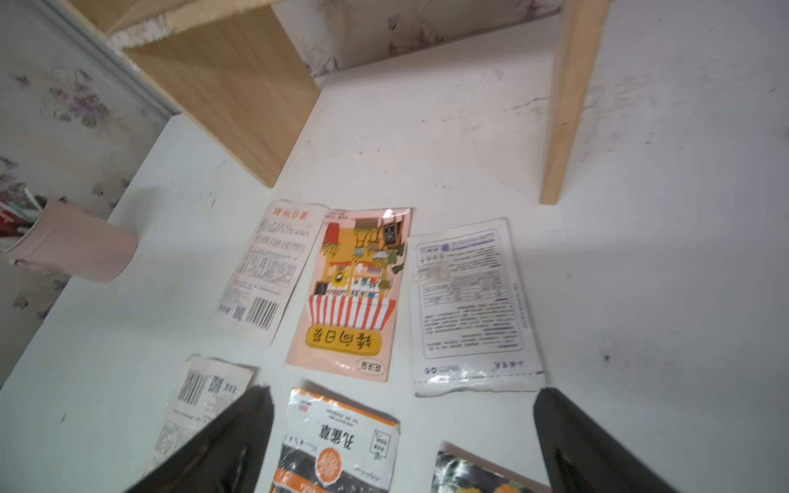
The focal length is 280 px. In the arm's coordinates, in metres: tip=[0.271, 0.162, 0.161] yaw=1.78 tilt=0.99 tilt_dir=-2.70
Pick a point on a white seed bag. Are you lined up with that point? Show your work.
White seed bag: pixel (469, 306)
Spot straight below the gripper: (461, 403)
Error right in the image ≈ 0.015 m
Error up in the image ≈ 0.074 m
Image right, in the arm's axes = (cos(yaw), sin(yaw)) = (cos(1.78), sin(1.78)) = (-0.208, 0.978)
Image up, in the arm's axes = (-sin(yaw), cos(yaw)) = (-0.978, -0.208)
Move = error right × image right + error up × image up = 0.015 × (-0.208, 0.978) + 0.074 × (-0.978, -0.208) = (-0.075, -0.001) m
New position = tip + move = (0.271, 0.162) + (-0.075, -0.001) = (0.196, 0.161) m
Length of the move = √((-0.075)² + (-0.001)²) = 0.075 m
Lined up (within 0.02 m)? 0.075 ≥ 0.02, so no
